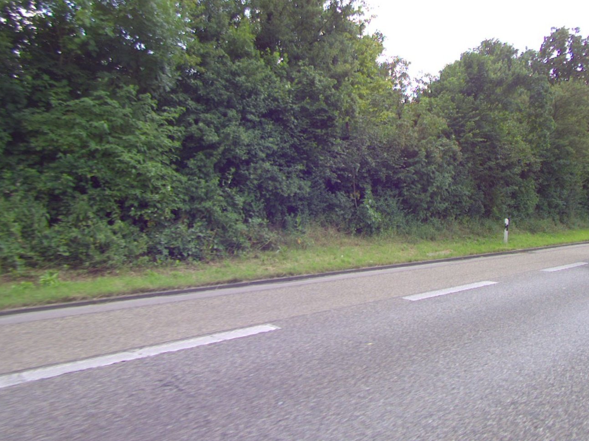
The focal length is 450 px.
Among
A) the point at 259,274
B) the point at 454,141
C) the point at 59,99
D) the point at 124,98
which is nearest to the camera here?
the point at 259,274

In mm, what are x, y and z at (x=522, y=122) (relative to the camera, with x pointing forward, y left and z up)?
(22722, -11708, 4864)

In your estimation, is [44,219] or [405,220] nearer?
[44,219]

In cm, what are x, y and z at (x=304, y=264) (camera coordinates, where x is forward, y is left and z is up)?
(1084, -26, -101)

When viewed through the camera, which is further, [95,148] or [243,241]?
[243,241]

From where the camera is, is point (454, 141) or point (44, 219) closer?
point (44, 219)

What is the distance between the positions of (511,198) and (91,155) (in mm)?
20671

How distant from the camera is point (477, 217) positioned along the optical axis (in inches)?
884

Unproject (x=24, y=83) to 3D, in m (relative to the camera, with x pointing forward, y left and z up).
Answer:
(9.82, 5.81, 2.84)

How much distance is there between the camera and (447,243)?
16877mm

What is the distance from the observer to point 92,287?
25.2 feet

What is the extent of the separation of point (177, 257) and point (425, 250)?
320 inches

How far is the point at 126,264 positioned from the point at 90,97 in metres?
3.99

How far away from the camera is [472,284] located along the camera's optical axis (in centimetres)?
914

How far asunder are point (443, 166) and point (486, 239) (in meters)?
3.46

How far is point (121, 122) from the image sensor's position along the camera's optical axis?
11054 mm

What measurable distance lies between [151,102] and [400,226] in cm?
1033

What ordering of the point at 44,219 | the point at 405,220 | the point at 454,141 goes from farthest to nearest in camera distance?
the point at 454,141 → the point at 405,220 → the point at 44,219

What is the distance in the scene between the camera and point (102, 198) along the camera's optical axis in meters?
10.3

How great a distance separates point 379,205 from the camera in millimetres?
17118

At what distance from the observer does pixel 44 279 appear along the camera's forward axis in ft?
26.6

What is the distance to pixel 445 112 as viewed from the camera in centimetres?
2054

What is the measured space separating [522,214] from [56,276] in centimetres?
2306
